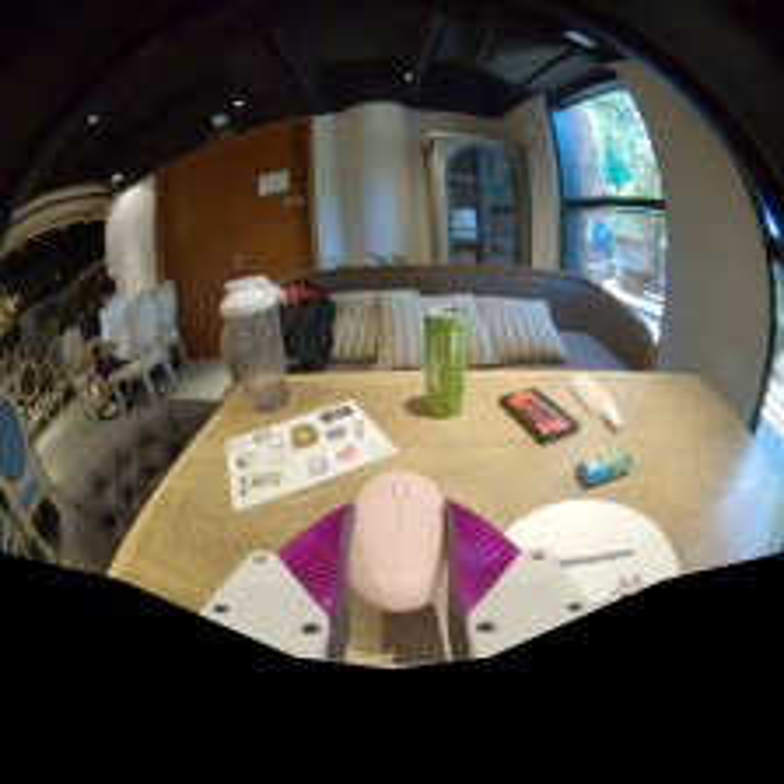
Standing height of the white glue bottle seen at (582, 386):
0.019 m.
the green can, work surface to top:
0.146 m.
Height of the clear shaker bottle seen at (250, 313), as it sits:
0.206 m.
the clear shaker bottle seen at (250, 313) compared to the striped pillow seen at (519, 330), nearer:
The clear shaker bottle.
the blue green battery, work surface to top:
0.021 m.
